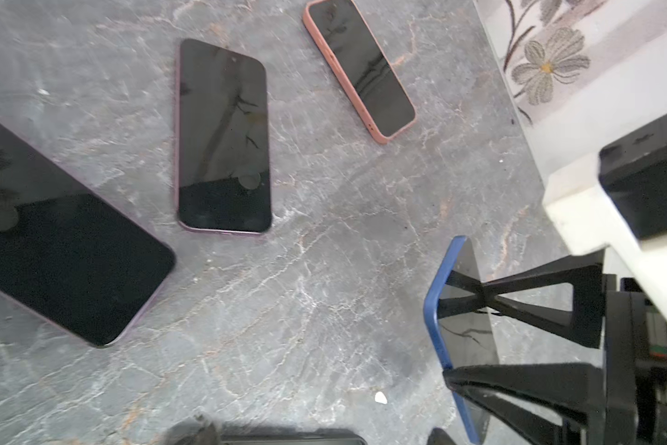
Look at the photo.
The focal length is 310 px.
Between the black phone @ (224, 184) and the image centre, which has the smaller pixel x-coordinate, the object or the centre?
the object
Pushing the black phone rightward: does that bring it nearer the image centre?
yes
